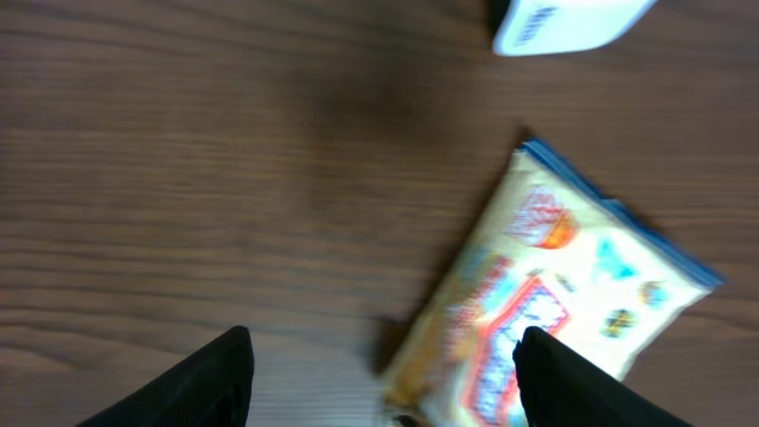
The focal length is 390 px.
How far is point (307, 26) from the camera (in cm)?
24.3
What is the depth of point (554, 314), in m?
0.21
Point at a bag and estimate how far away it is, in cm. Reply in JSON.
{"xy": [569, 295], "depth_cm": 21.5}
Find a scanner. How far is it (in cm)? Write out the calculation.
Position in the image: (563, 24)
Endpoints: (488, 28), (629, 28)
Size in the image = 629 - 488 = 141 px
Real size ≈ 8.2 cm
Distance = focal length · real size / size in the image = 390 · 8.2 / 141 = 22.7 cm
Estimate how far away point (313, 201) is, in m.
0.24
